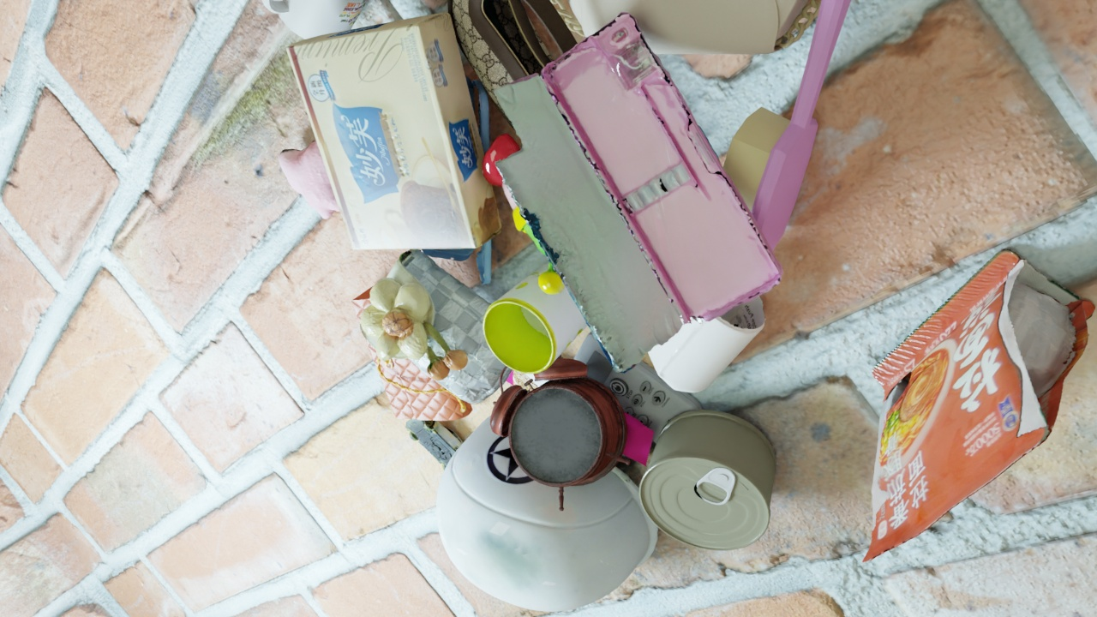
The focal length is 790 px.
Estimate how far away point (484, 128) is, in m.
0.79
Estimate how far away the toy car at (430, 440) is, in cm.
104.2
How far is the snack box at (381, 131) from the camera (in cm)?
74.2
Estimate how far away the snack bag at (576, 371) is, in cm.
88.3
